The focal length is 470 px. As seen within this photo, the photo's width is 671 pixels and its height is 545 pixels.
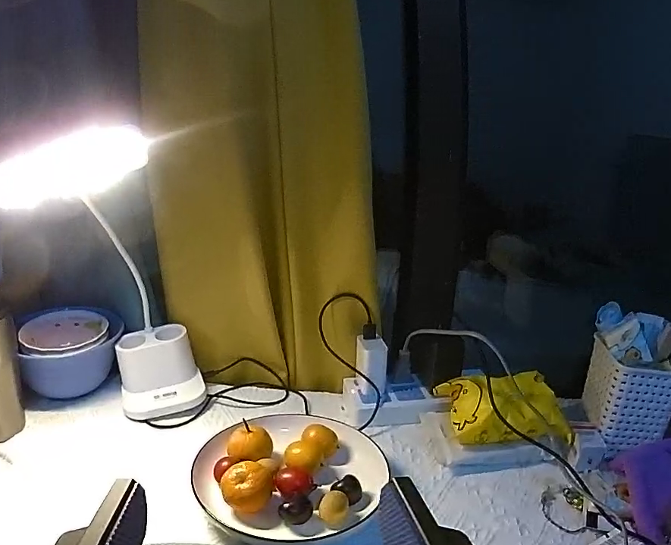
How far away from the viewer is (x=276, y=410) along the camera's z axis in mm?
527

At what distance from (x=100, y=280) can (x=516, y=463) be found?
0.565 metres

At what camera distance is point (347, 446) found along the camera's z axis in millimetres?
440

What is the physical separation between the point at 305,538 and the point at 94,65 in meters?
0.537

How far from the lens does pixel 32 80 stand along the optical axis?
0.461 metres

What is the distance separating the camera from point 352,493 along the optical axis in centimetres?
36.4

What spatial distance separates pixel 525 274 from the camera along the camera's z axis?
0.604m

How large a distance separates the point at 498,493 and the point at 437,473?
6.6cm

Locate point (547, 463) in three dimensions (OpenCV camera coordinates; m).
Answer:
(0.234, 0.190, 0.433)

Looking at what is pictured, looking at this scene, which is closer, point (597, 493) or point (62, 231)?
point (597, 493)

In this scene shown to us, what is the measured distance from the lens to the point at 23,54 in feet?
1.474

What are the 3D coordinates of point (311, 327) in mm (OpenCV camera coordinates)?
(-29, 65, 549)

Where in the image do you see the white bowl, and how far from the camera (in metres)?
[372, 466], 0.406 metres

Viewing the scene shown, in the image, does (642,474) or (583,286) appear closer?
(642,474)

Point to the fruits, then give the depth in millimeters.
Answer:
[281,474], 370 millimeters

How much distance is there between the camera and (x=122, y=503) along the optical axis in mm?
89

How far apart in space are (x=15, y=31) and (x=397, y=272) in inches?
23.30

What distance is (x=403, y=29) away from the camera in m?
0.505

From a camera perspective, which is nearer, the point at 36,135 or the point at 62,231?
the point at 36,135
